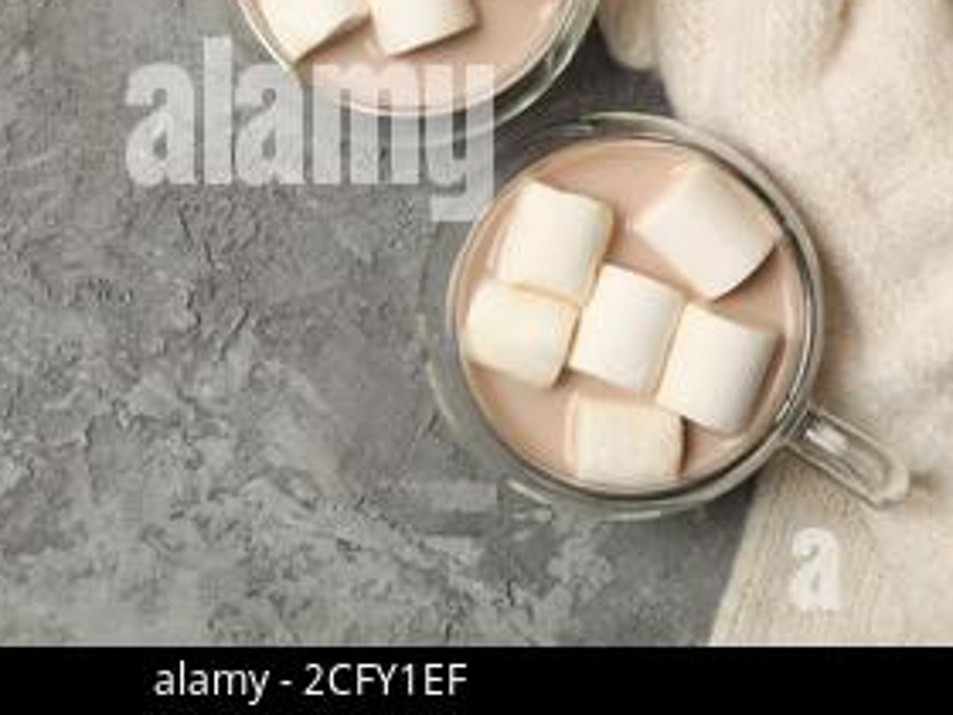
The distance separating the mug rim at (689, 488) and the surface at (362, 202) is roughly 10 cm.
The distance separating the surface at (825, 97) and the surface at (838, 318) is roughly 5 cm.
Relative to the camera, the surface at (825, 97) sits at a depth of 63 cm.
